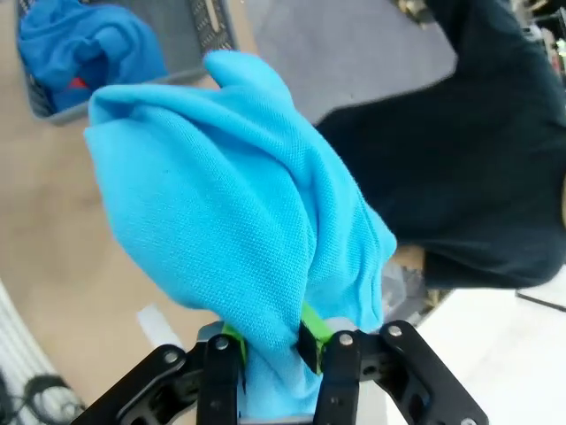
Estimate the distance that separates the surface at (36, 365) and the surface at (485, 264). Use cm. About 98.5 cm.
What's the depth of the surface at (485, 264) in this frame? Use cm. About 52.1 cm.
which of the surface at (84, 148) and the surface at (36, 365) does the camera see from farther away The surface at (36, 365).
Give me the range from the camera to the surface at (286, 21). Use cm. About 149.2 cm.
